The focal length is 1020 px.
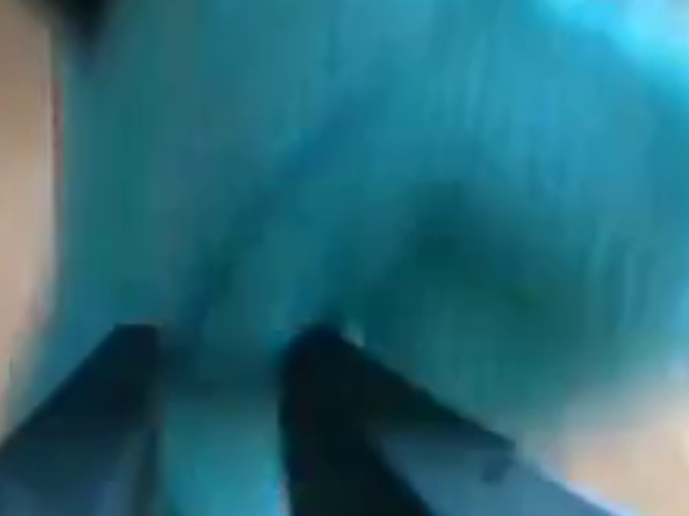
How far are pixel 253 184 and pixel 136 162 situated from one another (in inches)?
0.57

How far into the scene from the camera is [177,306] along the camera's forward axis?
0.106 metres

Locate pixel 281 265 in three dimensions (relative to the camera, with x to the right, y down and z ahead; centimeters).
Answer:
(-0.7, 0.1, 10.6)

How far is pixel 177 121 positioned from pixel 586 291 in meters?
0.044

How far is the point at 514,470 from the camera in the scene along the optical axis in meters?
0.077

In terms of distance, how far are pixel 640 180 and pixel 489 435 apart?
0.035 meters

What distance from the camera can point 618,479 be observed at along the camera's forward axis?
1.267ft

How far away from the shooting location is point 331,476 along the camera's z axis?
0.286 ft

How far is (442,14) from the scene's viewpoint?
0.338ft

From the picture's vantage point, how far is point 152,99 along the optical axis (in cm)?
10.8

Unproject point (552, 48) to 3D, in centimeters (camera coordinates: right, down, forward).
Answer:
(1.9, -2.0, 10.4)

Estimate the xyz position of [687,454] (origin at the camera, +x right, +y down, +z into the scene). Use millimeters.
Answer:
(117, 69, 396)

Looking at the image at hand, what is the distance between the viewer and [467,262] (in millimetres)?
109

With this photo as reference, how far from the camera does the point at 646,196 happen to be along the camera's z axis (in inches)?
4.13

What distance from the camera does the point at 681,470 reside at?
0.393 m

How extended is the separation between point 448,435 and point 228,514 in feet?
0.127
